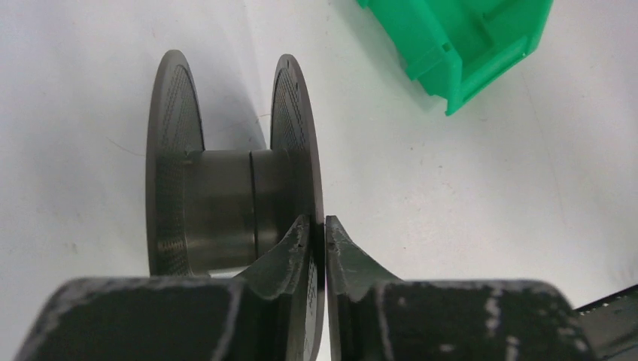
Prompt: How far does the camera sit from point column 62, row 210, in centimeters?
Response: Approx. 29.3 cm

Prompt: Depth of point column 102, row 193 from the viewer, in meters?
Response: Approx. 0.298 m

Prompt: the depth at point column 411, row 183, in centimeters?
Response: Approx. 34.3 cm

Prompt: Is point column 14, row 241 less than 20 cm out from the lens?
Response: No

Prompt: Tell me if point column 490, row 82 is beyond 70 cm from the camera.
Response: No

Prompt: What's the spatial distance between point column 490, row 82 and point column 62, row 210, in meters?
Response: Approx. 0.426 m

